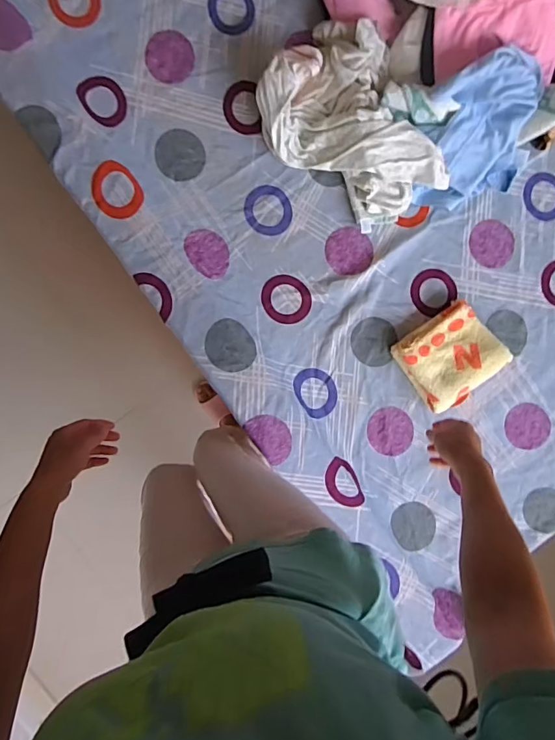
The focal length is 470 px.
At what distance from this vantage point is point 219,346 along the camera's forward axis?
820 mm

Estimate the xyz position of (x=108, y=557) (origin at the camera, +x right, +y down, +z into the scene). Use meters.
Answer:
(-0.390, 0.432, 1.079)

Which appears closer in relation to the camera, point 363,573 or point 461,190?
point 363,573

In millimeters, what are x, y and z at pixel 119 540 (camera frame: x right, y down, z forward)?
(-372, 402, 1105)

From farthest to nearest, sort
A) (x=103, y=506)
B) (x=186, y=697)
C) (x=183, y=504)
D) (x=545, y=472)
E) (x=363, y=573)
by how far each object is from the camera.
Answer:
(x=103, y=506) > (x=545, y=472) > (x=183, y=504) > (x=363, y=573) > (x=186, y=697)

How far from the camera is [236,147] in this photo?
0.87 m

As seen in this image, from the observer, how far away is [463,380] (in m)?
0.87

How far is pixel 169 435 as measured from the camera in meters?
1.20

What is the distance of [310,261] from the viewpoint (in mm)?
882

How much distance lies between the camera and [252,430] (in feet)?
2.70

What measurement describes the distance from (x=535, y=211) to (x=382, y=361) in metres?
0.42

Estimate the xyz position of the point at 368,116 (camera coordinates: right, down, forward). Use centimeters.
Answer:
(15.6, -43.5, 80.4)

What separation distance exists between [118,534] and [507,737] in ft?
3.41

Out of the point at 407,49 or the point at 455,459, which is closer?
the point at 455,459

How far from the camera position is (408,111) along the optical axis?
0.84m

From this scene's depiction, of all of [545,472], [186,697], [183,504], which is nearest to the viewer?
[186,697]

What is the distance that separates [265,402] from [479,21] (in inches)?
28.17

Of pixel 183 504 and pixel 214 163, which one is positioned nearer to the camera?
pixel 183 504

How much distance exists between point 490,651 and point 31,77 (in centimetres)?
102.0

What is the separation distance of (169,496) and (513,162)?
87.0cm

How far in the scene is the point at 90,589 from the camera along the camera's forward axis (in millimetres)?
1037

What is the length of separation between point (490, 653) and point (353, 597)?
0.13 metres

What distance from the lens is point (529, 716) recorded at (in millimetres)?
219
